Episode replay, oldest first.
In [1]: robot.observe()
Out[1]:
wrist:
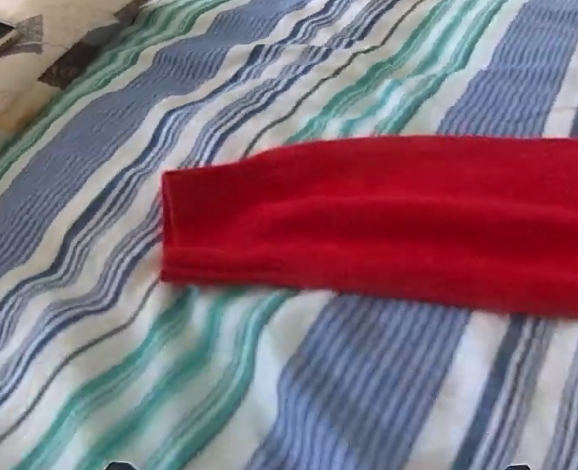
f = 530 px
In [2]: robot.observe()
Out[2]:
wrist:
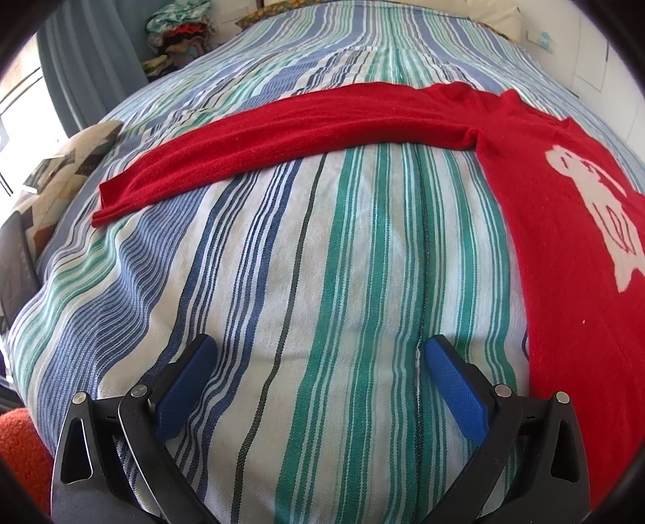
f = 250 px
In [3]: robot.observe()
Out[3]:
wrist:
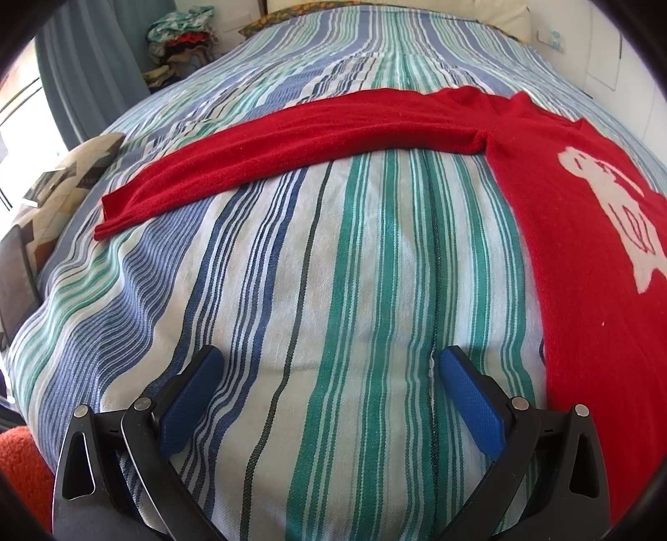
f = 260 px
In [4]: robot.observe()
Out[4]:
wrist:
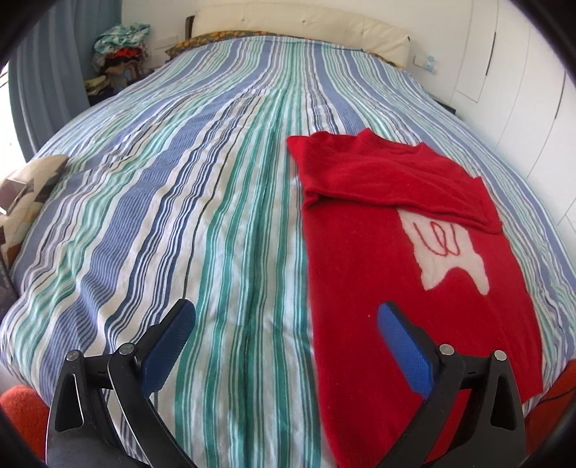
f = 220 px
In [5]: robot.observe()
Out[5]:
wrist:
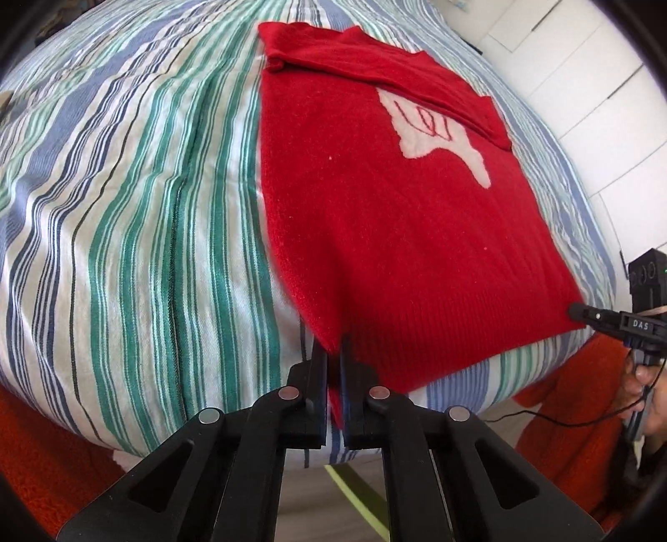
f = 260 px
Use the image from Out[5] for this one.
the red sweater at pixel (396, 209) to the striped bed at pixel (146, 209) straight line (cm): 14.8
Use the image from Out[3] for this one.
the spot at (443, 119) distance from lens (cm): 16.9
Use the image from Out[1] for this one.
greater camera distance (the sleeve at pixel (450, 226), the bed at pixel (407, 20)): bed
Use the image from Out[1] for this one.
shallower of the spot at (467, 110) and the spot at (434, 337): spot at (434, 337)
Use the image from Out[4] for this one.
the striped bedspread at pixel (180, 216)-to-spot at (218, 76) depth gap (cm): 55.4
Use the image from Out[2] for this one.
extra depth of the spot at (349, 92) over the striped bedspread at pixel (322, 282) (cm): 8.8
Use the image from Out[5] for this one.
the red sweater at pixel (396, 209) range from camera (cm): 15.5
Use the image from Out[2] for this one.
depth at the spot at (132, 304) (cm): 10.7
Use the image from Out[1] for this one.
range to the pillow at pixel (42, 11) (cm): 31.7
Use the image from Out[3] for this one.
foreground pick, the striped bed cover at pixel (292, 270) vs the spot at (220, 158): striped bed cover at pixel (292, 270)
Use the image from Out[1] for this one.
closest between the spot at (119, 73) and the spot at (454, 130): spot at (454, 130)
